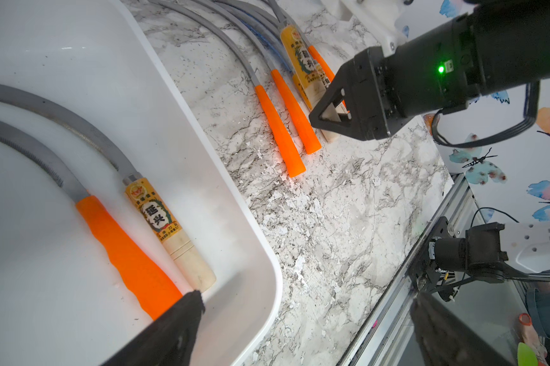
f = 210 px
[request] With respect to the gripper, is the orange sickle at pixel (127, 259) located on the left or on the right? Answer in a sentence.
[reply] For the orange sickle at pixel (127, 259), it's left.
[request] Going 0.03 m along the direction the fingers point: short of the orange sickle at pixel (127, 259) still? (Y/N)
[reply] Y
[request] What's the remaining forward stroke to the labelled sickle at pixel (167, 223)? Tell me briefly.
[reply] Close to 0.115 m.
